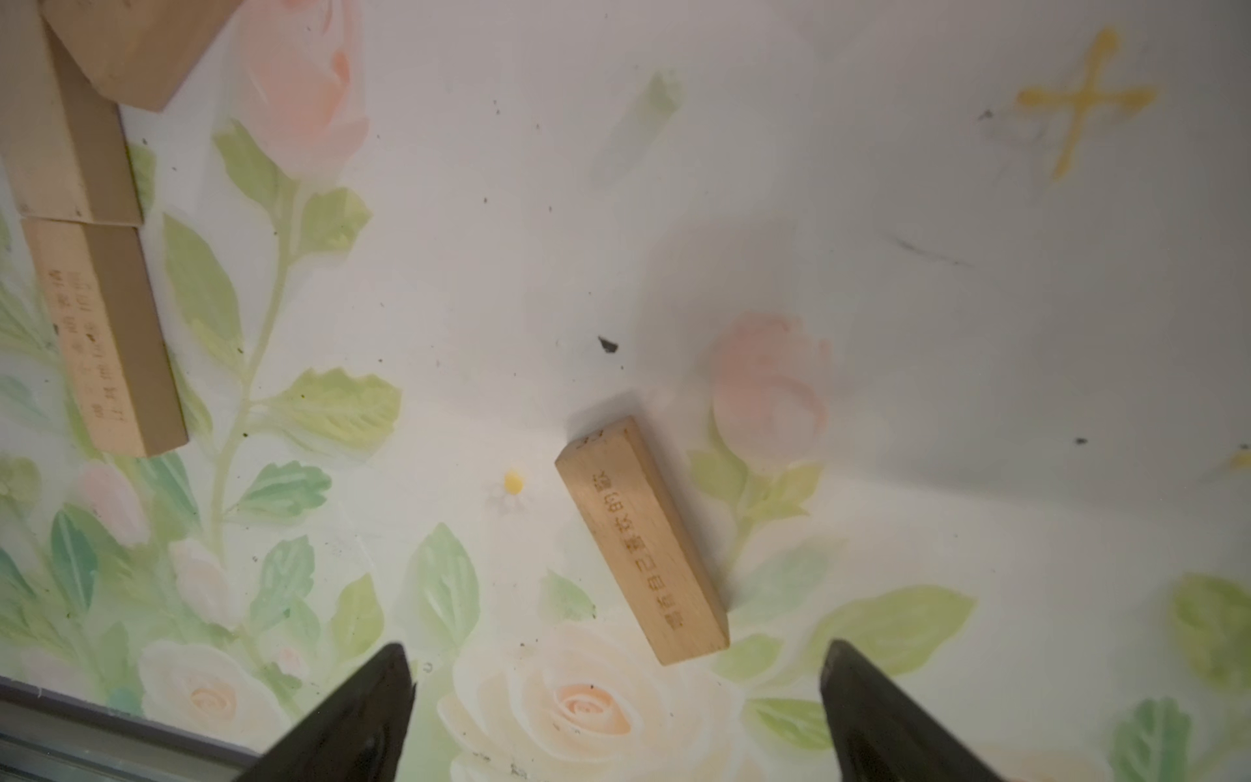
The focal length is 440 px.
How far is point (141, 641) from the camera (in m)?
0.227
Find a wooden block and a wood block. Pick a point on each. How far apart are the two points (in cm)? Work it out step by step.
Wooden block: pixel (606, 465), depth ≈ 13.6 cm
Wood block: pixel (137, 44), depth ≈ 12.3 cm
Gap in the image plane ≈ 17.3 cm
Depth gap = 13.6 − 12.3 = 1.3 cm
Straight-line distance = √(gap in the image plane² + depth gap²) = √(17.3² + 1.3²) = 17.3 cm
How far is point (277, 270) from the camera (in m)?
0.153
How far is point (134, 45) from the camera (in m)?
0.123
